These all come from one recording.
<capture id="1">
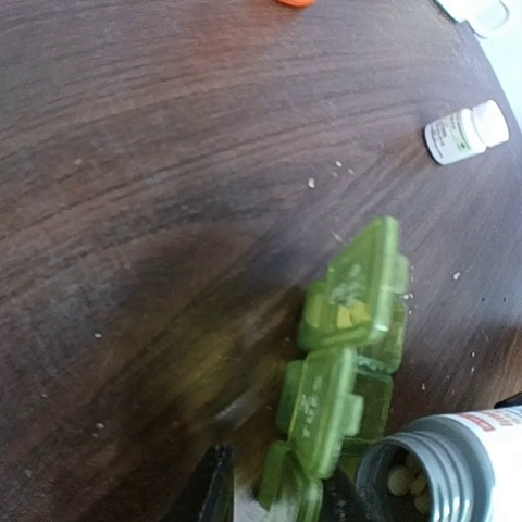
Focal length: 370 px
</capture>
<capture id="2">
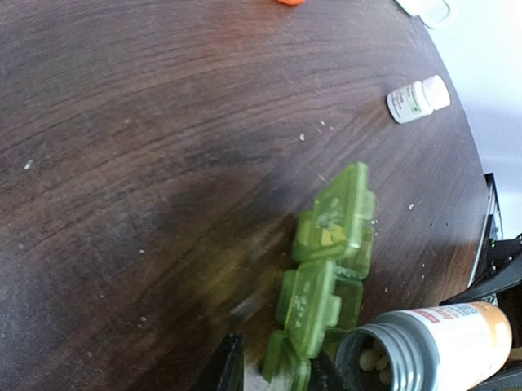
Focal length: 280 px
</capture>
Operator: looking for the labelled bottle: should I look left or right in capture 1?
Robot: right
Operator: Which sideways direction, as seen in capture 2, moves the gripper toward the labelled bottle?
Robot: right
